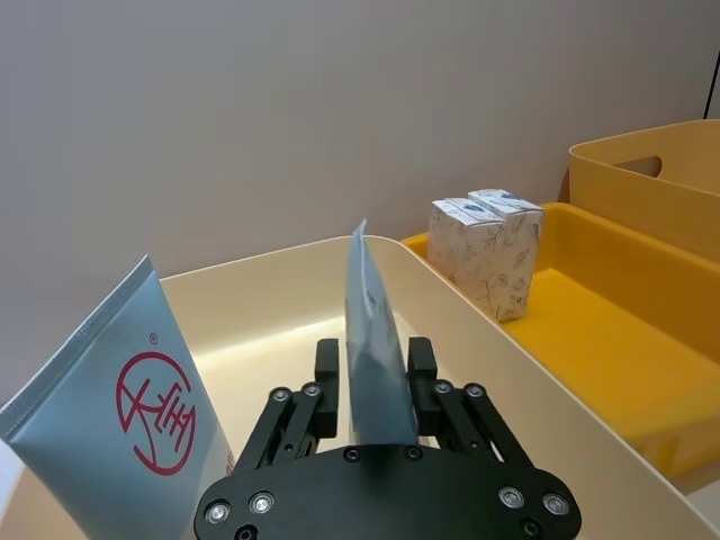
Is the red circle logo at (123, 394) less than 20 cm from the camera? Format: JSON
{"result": true}
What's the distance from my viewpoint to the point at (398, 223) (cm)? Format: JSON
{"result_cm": 40.9}
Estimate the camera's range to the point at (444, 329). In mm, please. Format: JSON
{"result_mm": 316}
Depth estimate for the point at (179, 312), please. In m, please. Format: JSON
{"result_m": 0.363}
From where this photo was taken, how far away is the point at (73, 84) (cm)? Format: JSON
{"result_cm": 29.0}
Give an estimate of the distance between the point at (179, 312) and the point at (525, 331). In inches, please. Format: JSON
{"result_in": 11.3}
